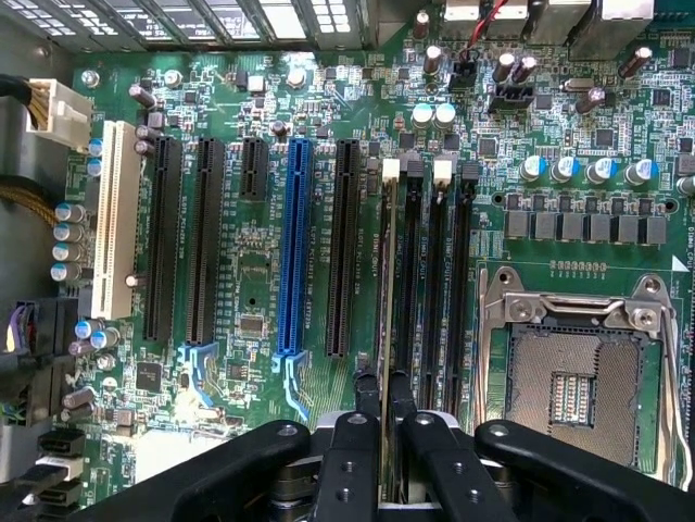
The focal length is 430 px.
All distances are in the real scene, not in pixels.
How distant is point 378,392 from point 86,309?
0.14 meters

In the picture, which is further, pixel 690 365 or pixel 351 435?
pixel 690 365

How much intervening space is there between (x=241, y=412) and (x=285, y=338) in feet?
0.14

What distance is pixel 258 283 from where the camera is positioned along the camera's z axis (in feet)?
0.62

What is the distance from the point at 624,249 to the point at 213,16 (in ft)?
0.62

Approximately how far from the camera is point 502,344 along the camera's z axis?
17.3 centimetres

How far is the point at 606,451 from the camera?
0.546 ft

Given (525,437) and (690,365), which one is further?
(690,365)

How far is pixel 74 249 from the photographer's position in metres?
0.20

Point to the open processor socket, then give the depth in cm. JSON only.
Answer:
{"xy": [576, 382], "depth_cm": 16.9}

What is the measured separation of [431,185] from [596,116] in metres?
0.07

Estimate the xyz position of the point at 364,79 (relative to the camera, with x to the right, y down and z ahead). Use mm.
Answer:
(8, -80, 184)

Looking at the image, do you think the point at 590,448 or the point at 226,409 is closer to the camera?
the point at 590,448

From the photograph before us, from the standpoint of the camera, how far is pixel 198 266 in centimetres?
18.3

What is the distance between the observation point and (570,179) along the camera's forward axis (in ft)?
0.56

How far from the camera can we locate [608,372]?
16.7 cm

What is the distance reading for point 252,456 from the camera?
0.297ft

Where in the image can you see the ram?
(387, 271)

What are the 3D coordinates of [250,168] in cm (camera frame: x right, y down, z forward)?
(-4.1, -4.2, 18.2)
